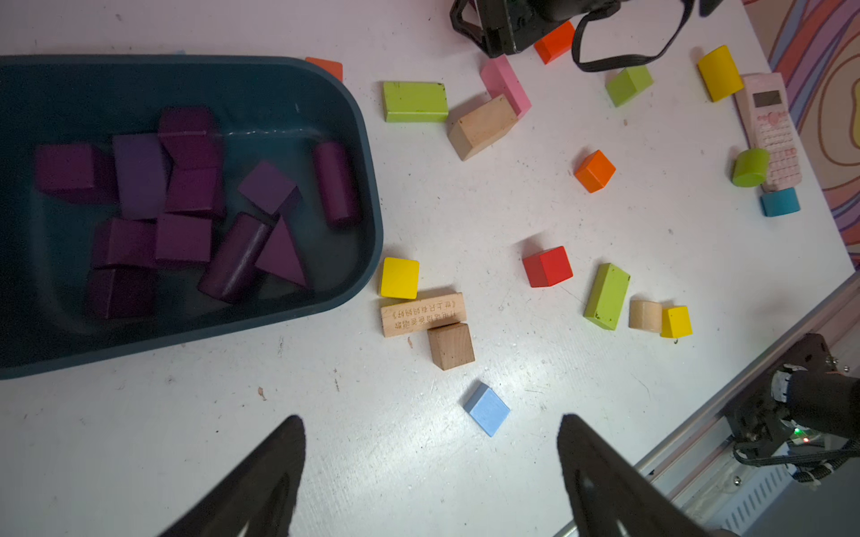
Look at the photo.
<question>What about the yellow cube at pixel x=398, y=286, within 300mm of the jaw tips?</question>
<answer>yes</answer>
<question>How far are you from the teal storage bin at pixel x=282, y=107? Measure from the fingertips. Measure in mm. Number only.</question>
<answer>246</answer>
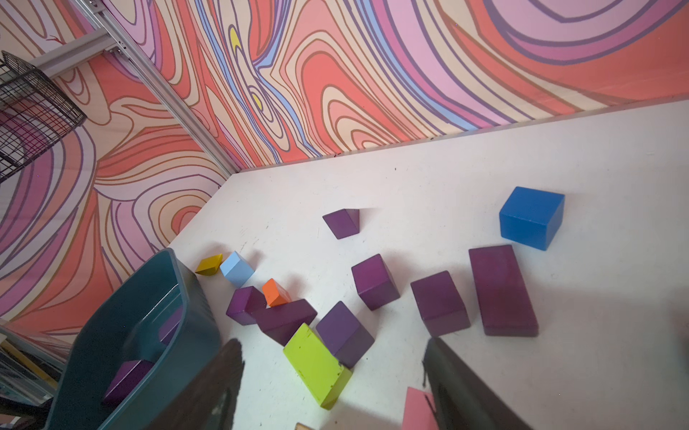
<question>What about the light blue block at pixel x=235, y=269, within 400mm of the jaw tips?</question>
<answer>yes</answer>
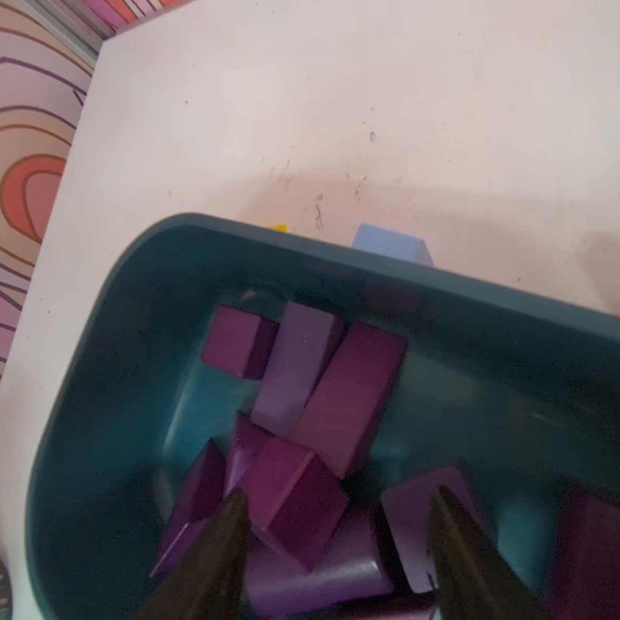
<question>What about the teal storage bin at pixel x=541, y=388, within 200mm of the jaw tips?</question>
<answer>yes</answer>
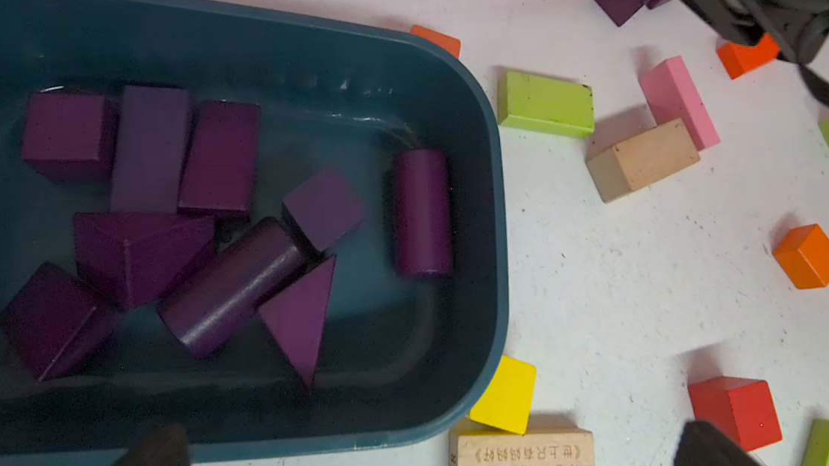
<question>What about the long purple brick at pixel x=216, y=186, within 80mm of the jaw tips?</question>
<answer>no</answer>
